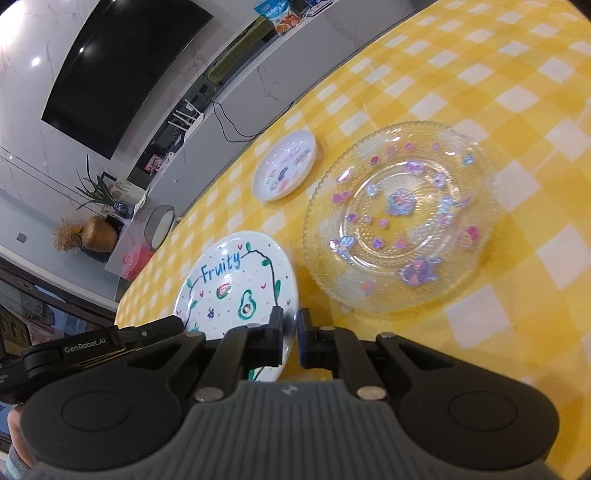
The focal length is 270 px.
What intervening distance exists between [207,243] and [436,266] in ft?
1.04

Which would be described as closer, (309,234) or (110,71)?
(309,234)

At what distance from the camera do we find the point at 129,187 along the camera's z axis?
1.85m

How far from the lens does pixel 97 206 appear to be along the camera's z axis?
1919 mm

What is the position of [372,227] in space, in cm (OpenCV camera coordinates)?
(5.9, -1.6, 19.5)

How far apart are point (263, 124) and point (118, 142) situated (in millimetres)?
1021

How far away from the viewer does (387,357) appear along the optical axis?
0.08 m

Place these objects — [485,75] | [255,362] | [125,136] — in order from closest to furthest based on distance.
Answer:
[255,362] < [485,75] < [125,136]

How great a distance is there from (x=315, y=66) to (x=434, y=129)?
55.62 inches

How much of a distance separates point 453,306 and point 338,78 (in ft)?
1.11

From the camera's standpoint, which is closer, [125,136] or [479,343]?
[479,343]

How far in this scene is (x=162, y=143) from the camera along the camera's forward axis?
1705 mm

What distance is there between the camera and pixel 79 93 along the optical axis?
116.0cm

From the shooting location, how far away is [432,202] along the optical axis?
16.7cm

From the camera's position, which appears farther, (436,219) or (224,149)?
(224,149)

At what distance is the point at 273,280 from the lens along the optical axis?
0.18 m

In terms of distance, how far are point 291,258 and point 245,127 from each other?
1.47m

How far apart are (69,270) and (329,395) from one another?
289.4cm

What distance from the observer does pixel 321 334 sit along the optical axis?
0.10 metres

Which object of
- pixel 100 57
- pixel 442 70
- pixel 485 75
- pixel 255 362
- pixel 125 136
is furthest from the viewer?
pixel 125 136

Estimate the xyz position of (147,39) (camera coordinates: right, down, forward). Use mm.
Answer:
(-816, -1190, 1073)

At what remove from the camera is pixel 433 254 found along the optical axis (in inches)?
6.03

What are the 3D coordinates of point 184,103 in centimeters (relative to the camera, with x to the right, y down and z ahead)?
(-68.5, -93.1, 149.9)
